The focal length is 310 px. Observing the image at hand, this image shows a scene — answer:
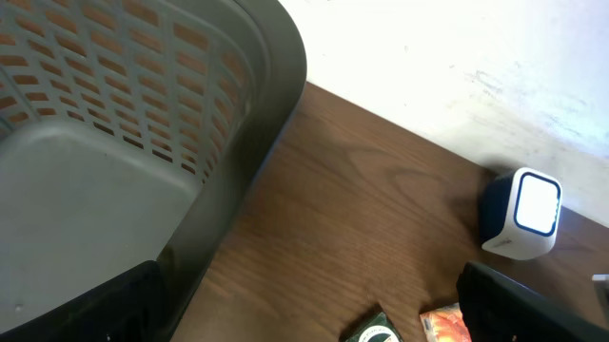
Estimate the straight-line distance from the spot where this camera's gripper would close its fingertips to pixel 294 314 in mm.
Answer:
304

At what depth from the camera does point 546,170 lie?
1.685ft

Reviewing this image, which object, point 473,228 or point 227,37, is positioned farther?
point 473,228

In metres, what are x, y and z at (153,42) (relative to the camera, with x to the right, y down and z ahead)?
(-0.107, -0.091, 0.215)

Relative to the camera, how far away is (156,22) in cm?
20.3

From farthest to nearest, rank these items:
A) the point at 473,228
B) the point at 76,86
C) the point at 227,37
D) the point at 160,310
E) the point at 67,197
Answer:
the point at 473,228, the point at 67,197, the point at 76,86, the point at 227,37, the point at 160,310

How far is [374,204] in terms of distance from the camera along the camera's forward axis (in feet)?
1.504

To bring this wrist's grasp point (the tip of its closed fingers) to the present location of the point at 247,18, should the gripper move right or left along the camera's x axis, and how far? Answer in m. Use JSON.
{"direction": "left", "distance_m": 0.031}

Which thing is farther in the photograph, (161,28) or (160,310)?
(161,28)

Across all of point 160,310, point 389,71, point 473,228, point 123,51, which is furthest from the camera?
point 473,228

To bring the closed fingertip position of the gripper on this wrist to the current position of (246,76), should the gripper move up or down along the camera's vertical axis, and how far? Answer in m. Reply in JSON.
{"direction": "up", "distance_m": 0.092}

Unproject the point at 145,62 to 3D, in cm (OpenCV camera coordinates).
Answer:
(-12.4, -8.4, 23.6)

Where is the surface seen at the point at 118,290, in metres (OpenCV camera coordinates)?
(-0.047, 0.030, 0.077)

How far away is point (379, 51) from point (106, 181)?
39.3 cm

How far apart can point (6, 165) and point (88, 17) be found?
0.799 ft

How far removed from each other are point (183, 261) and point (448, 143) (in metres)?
0.527

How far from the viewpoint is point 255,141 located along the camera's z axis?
5.48 inches

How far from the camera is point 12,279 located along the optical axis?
12.03 inches

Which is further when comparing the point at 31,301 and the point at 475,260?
the point at 475,260

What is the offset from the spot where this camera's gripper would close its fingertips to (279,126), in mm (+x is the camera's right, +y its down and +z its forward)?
(-12, -55, 50)

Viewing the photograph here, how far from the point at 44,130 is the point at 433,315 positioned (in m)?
0.525

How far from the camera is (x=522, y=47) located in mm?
364

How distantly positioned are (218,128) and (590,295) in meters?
0.635

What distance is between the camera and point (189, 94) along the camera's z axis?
246 millimetres

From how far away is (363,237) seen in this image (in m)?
0.432

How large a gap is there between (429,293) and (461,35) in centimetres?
34.0

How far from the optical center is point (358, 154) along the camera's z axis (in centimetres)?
48.7
